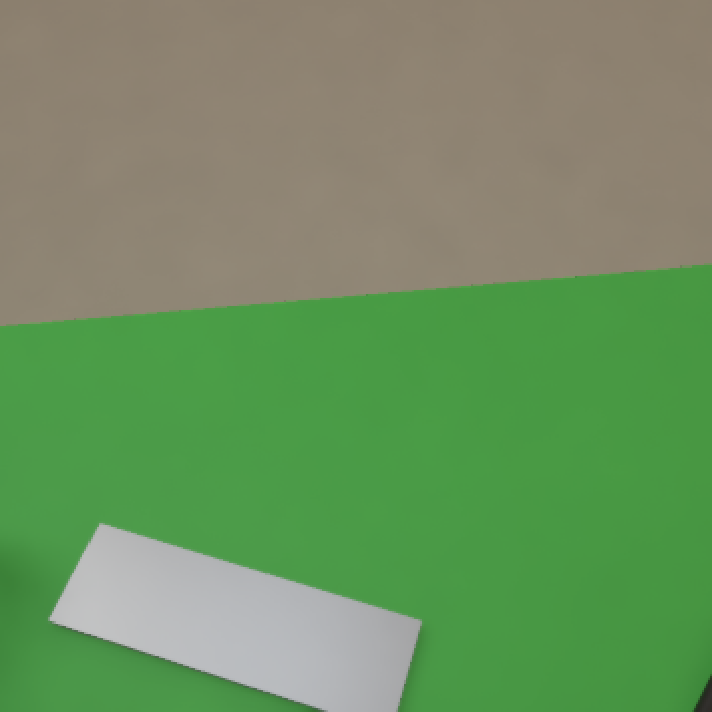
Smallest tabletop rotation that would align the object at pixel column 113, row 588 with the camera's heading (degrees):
70
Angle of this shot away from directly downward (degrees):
34
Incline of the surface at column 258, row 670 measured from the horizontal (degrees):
0
